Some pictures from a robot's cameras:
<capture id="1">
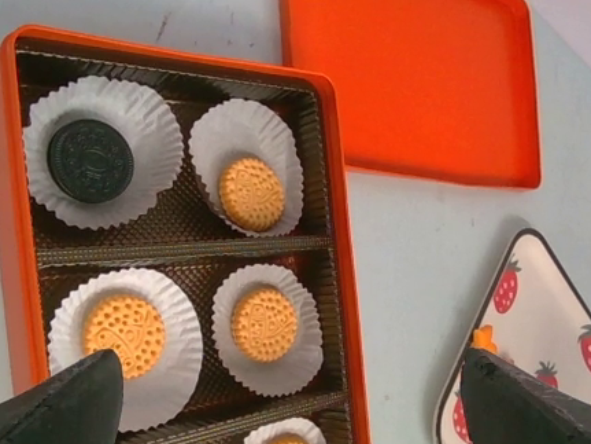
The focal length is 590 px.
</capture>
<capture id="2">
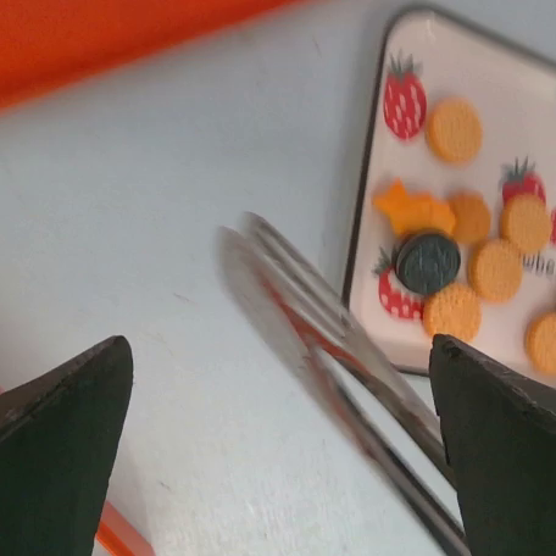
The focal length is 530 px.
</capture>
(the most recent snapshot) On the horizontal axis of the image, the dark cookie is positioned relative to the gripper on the right.
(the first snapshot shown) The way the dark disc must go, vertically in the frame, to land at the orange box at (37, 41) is up.
